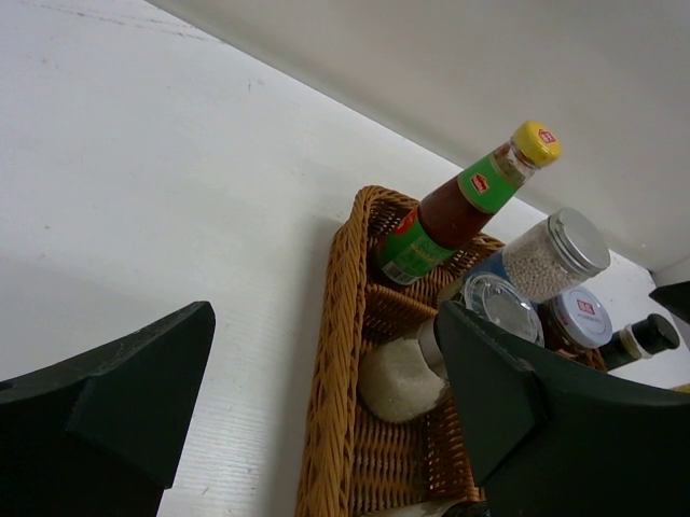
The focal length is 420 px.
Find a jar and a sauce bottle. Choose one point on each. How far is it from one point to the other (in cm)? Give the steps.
Jar: at (562, 252), depth: about 31.6 cm
Sauce bottle: at (456, 210), depth: about 32.3 cm
Offset across the image: about 8.5 cm
Depth offset = 32.3 - 31.6 = 0.7 cm
Distance = sqrt(offset across the image^2 + depth offset^2) = sqrt(8.5^2 + 0.7^2) = 8.5 cm
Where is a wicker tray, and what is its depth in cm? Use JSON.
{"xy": [364, 463], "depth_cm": 29.9}
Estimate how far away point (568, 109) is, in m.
0.585
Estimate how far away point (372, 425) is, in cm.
32.0
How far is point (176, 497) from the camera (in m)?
0.240
